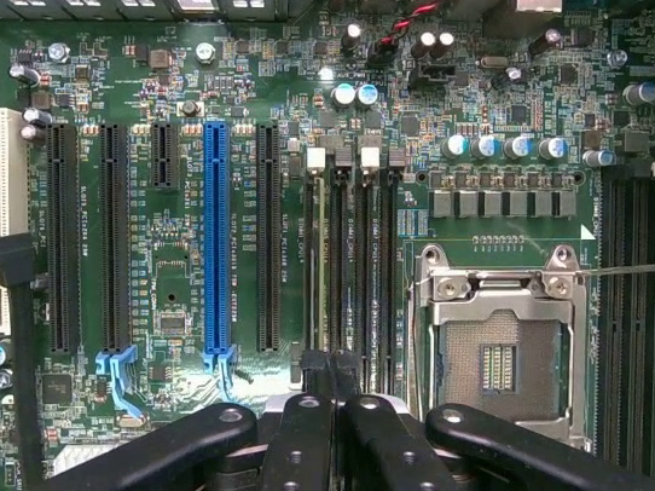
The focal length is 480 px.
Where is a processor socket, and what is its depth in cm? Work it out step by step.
Pixel: (508, 328)
Endpoints: (428, 347), (585, 343)
Apparent size = √((585 - 428)² + (347 - 343)²) = 157 px
Real size ≈ 6.8 cm
Distance = focal length × real size / apparent size = 480 × 6.8 / 157 = 20.8 cm
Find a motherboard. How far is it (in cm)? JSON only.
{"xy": [242, 197], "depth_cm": 19.5}
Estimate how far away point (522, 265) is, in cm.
19.9
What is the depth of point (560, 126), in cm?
19.9
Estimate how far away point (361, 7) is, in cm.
18.7
